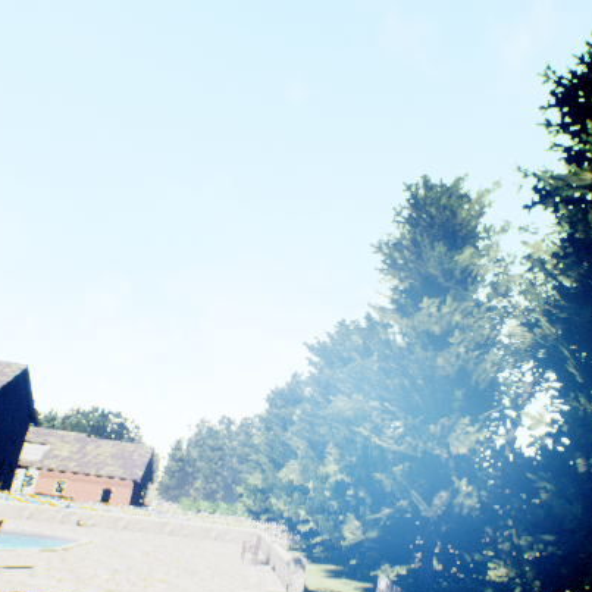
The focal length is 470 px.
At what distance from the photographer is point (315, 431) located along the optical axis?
73.3ft

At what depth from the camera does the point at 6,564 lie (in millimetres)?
11458

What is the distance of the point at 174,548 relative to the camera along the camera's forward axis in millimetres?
18994

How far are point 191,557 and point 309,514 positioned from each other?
4.81 metres

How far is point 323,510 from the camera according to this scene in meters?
17.2

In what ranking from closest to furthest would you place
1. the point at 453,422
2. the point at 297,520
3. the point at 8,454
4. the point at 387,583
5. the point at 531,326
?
the point at 387,583 → the point at 453,422 → the point at 297,520 → the point at 531,326 → the point at 8,454

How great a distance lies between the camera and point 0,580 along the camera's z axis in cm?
962

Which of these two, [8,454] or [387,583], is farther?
[8,454]

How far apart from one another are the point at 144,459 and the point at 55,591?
49439 mm

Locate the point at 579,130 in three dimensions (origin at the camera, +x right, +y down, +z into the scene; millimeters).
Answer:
(5583, -3153, 9656)

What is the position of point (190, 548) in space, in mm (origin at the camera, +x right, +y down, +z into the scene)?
(-4713, 11358, 19675)

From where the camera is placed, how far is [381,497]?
39.8ft

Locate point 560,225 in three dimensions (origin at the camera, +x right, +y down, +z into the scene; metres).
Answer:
(5.19, -1.30, 9.36)

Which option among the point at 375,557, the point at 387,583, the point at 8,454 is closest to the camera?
the point at 387,583

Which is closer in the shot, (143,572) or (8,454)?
(143,572)

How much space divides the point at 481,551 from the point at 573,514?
624 centimetres

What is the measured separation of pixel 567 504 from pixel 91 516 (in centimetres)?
2594

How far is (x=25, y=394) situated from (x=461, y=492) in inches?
1664

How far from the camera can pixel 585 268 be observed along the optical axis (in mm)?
8262

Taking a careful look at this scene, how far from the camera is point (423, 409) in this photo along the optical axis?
13057 mm

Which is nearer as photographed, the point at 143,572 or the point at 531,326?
the point at 143,572

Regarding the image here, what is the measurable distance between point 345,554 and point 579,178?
2428cm

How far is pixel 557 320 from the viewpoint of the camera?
837 centimetres
